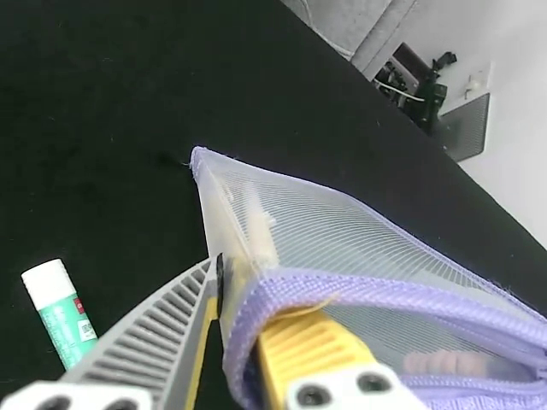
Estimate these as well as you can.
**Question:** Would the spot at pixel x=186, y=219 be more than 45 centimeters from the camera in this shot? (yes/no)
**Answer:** no

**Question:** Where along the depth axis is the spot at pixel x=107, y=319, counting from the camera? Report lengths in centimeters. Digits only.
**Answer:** 23.8

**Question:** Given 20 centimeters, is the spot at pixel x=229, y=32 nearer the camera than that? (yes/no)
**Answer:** no

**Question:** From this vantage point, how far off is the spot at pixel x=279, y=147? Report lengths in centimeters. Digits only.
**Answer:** 34.2

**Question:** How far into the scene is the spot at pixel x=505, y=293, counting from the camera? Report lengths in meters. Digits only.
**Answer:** 0.429

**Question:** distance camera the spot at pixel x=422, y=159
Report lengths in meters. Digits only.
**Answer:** 0.434

